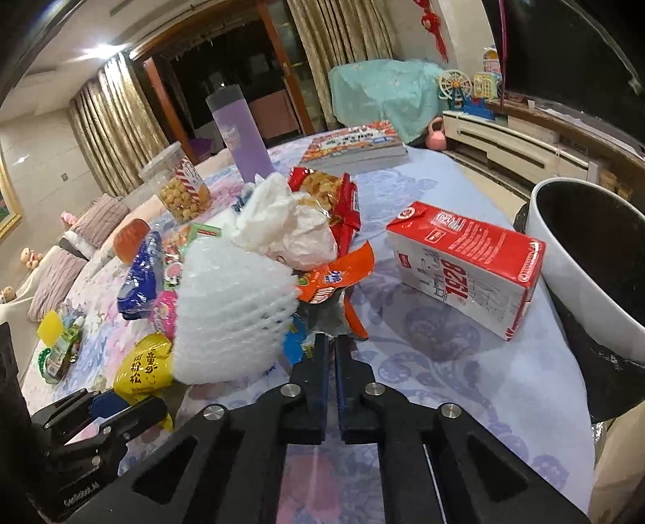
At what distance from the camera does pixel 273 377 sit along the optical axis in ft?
0.467

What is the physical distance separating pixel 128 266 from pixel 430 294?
1.724 feet

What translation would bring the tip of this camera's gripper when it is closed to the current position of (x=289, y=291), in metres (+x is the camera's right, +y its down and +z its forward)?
(-0.019, -0.030, -0.013)

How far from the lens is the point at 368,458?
3.75 inches

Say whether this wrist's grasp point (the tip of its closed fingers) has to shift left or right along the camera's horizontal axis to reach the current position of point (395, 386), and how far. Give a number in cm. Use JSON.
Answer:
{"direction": "right", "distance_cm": 3.5}

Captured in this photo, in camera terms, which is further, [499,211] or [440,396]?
[499,211]

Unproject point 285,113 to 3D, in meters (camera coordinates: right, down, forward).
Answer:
(-0.625, -2.384, 3.024)

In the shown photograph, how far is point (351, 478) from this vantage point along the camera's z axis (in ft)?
0.293

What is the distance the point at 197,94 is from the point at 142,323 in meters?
3.830

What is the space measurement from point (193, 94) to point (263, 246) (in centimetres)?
392.4

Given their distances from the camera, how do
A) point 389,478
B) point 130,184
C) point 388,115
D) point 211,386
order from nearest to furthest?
point 389,478
point 211,386
point 388,115
point 130,184

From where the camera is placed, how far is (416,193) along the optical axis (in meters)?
0.247

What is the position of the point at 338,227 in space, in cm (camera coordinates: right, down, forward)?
(0.8, -3.9, 19.6)

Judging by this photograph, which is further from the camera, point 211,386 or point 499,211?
point 499,211

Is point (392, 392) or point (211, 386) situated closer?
point (392, 392)

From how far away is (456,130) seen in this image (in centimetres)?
131.9

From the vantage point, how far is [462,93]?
1.185 m

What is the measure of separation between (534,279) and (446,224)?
0.186ft

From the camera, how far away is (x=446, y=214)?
126mm

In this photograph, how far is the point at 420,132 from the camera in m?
1.488

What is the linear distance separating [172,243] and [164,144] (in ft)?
9.057

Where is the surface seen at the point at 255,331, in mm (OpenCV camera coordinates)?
(-34, 26, 111)

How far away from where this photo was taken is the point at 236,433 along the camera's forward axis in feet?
0.201

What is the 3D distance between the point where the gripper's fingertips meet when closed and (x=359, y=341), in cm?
2.4

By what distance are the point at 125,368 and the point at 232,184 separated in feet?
1.530

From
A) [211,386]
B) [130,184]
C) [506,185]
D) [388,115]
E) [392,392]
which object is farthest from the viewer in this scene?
[130,184]

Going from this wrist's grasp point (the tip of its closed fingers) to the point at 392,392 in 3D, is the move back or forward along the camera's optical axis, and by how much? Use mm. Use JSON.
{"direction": "back", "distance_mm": 53}
